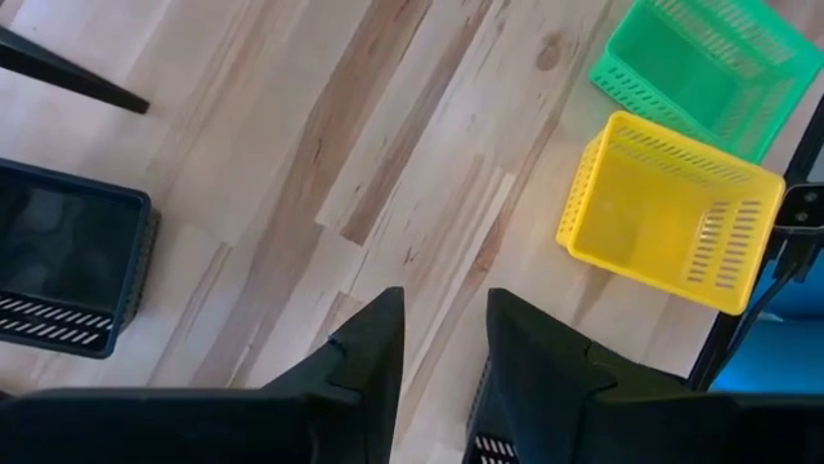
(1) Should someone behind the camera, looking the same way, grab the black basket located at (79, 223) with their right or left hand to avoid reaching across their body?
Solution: left
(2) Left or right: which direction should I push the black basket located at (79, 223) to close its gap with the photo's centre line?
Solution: right
